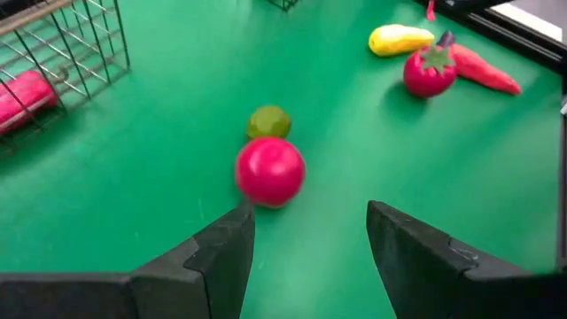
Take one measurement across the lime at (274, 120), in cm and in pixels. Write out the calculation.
Physical size ≈ 4.8 cm
Opposite edges: (247, 122), (291, 120)
Size in the image = sqrt((291 - 247)^2 + (122 - 120)^2) = 44 px
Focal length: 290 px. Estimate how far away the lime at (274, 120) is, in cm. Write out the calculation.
Depth = focal length * physical size / size in the image = 290 * 4.8 / 44 = 31.6 cm
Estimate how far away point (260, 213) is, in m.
0.29
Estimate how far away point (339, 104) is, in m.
0.38
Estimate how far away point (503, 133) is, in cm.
41.1
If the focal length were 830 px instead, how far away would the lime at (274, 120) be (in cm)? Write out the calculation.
Depth = focal length * physical size / size in the image = 830 * 4.8 / 44 = 90.5 cm
